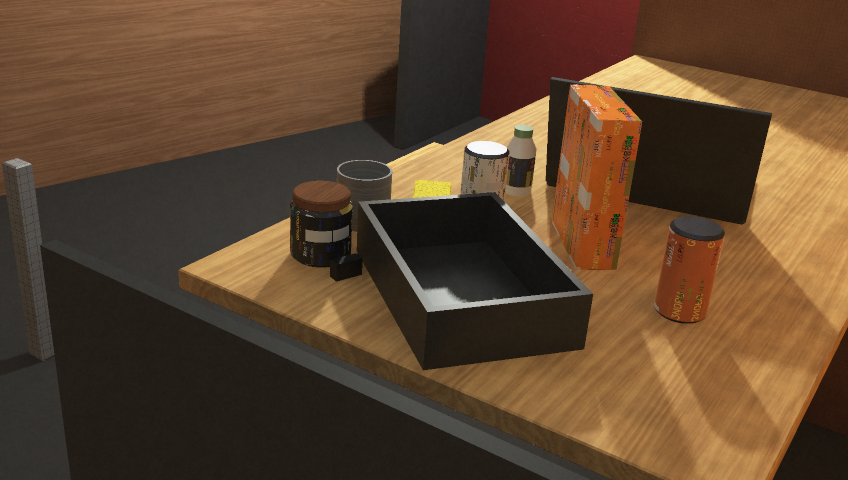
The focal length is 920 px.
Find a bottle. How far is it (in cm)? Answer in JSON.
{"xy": [521, 161], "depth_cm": 146.6}
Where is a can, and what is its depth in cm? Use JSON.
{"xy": [689, 269], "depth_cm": 111.7}
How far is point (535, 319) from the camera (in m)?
1.041
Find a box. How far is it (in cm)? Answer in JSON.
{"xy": [595, 176], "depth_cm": 120.9}
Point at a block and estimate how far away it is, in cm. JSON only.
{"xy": [346, 267], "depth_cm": 119.5}
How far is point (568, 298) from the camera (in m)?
1.043
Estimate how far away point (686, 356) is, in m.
1.084
